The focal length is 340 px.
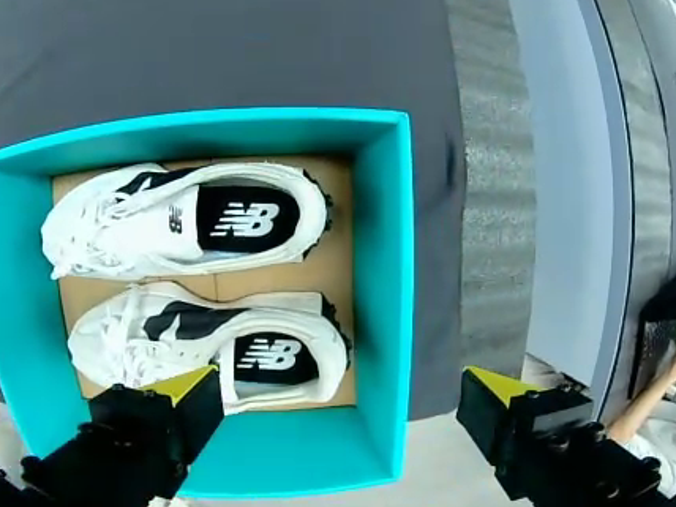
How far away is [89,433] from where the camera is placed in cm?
5.1

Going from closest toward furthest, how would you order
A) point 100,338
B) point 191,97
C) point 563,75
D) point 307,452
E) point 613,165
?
point 100,338, point 307,452, point 191,97, point 613,165, point 563,75

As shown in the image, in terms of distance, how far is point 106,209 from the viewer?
0.220 meters

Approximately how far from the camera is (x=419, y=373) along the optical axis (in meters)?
0.388

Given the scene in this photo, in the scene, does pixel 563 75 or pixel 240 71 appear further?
pixel 563 75

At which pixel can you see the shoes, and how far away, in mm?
[188, 234], 219 mm

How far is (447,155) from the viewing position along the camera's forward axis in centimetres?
35.9

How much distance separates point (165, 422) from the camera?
0.065 metres

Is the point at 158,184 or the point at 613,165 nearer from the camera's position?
the point at 158,184

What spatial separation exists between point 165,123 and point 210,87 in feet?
0.524

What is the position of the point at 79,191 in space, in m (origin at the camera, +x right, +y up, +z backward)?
(-0.246, 0.057, -0.243)

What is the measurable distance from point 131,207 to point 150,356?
12.3 centimetres

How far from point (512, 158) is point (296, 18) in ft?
1.044

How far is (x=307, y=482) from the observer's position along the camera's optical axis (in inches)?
9.39

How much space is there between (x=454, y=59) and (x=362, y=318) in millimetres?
331

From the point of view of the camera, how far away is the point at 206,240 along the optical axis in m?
0.272

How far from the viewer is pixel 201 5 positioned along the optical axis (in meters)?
0.288

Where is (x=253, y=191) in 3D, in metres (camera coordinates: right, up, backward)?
(-0.073, 0.053, -0.278)
